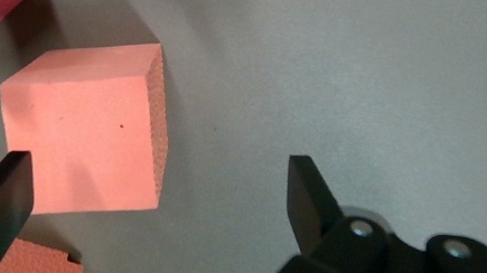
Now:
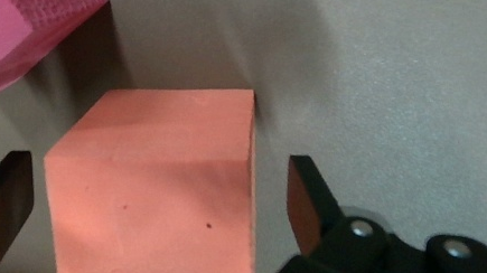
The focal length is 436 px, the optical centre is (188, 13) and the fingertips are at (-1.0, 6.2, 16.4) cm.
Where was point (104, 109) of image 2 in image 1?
[44, 60]
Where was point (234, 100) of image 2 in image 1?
[144, 49]
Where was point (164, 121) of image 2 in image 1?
[89, 63]
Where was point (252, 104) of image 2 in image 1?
[158, 52]
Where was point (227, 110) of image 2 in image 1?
[138, 54]
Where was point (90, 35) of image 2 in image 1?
[32, 7]
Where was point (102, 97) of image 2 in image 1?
[43, 54]
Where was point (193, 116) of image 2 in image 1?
[111, 59]
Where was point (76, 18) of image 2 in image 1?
out of view
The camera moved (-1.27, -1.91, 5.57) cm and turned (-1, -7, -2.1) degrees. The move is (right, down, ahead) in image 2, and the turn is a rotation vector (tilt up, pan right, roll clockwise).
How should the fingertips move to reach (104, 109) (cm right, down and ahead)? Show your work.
Same point in image 1: (44, 60)
Lens distortion: small
Without the rotation = (44, 60) rotated by (1, 7, 2.1) degrees = (100, 47)
Shift in y = 47 − 109 = -62 px
Pixels from centre = 47 − 13 = 34 px
Depth = (focal length × move down − pixels from centre × move ahead) ÷ shift = (436 × (-1.91) − 34 × 5.57) ÷ (-62) = (-832.76 − 189.38) ÷ (-62) = -1022.14 ÷ (-62) = 16.5 cm
Right of the camera = (x − centre x) × depth ÷ focal length = (104 − 188) × 16.5 ÷ 436 = -3.2 cm
Down from the camera = (y − centre y) × depth ÷ focal length = (109 − 13) × 16.5 ÷ 436 = 3.6 cm
From the fingertips = (right, down, depth) − fingertips = (-3.2, 3.6, 16.5) − (-1.0, 6.2, 16.4) = (-2.2, -2.6, 0.1) cm
Between the fingers? no
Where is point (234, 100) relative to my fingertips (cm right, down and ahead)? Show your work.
Same point in image 1: (144, 49)
Lens distortion: small
Without the rotation = (144, 49) rotated by (1, 7, 2.1) degrees = (196, 41)
Shift in y = 41 − 100 = -59 px
Pixels from centre = 41 − 13 = 28 px
Depth = (focal length × move down − pixels from centre × move ahead) ÷ shift = (436 × (-1.91) − 28 × 5.57) ÷ (-59) = (-832.76 − 155.96) ÷ (-59) = -988.72 ÷ (-59) = 16.8 cm
Right of the camera = (x − centre x) × depth ÷ focal length = (234 − 188) × 16.8 ÷ 436 = 1.8 cm
Down from the camera = (y − centre y) × depth ÷ focal length = (100 − 13) × 16.8 ÷ 436 = 3.4 cm
From the fingertips = (right, down, depth) − fingertips = (1.8, 3.4, 16.8) − (-1.0, 6.2, 16.4) = (2.8, -2.8, 0.4) cm
Between the fingers? no
